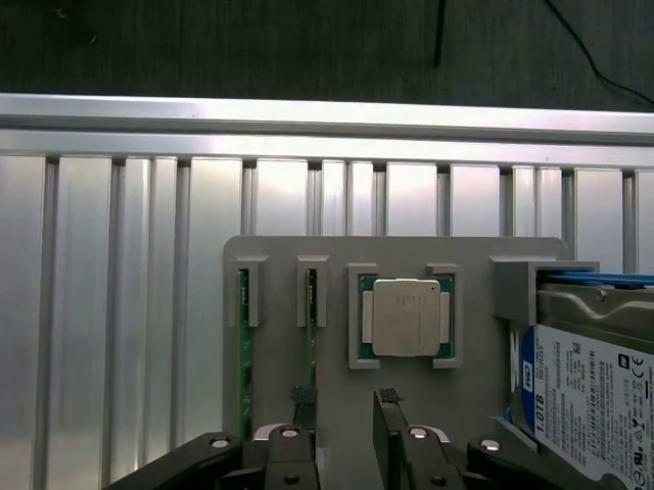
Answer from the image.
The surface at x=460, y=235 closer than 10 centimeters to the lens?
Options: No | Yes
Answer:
No
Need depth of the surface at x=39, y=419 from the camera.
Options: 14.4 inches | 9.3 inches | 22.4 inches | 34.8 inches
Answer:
9.3 inches
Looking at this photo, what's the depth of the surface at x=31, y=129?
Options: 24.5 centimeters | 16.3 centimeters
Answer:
24.5 centimeters
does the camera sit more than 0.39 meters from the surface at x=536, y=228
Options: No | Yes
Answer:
No
